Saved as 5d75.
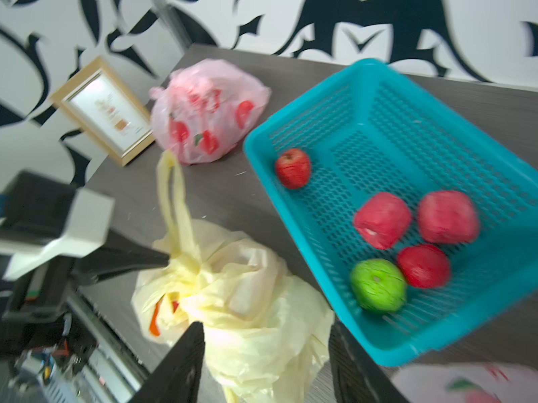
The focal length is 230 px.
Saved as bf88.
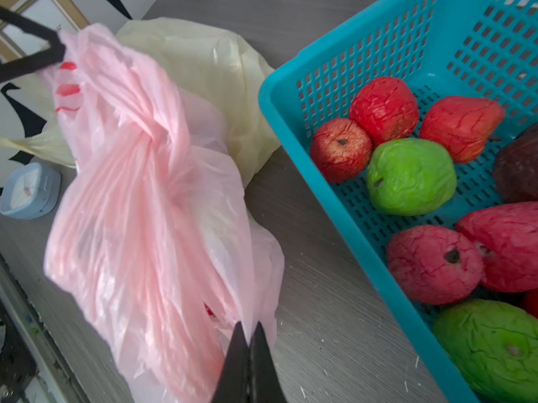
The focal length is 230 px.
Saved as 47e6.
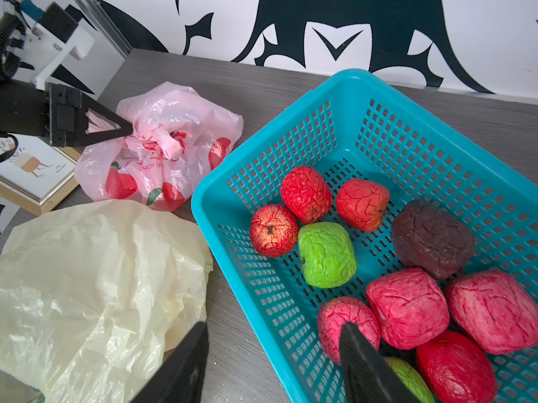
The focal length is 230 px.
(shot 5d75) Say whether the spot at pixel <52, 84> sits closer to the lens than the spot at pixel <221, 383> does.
No
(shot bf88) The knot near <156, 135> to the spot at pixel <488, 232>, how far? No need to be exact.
Approximately 25 cm.
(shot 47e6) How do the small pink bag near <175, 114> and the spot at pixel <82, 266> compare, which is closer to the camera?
Looks like the spot at pixel <82, 266>.
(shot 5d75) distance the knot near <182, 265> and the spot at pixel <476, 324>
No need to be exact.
It comes to 30 cm.
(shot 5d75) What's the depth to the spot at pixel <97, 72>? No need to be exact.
Roughly 51 cm from the viewpoint.
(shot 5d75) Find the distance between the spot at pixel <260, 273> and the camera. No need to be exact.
Looks like 26 cm.
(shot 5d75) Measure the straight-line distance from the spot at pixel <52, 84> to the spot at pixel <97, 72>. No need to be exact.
roughly 15 cm
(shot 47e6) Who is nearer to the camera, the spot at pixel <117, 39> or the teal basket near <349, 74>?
Going with the teal basket near <349, 74>.
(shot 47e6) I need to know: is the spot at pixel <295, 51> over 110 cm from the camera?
No
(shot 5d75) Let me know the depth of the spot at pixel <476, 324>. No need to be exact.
Maybe 21 cm.
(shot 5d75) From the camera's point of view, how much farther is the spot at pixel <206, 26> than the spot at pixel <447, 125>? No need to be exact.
Something like 38 cm.
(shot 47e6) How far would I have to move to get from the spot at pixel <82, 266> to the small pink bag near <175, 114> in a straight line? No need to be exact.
Looks like 22 cm.
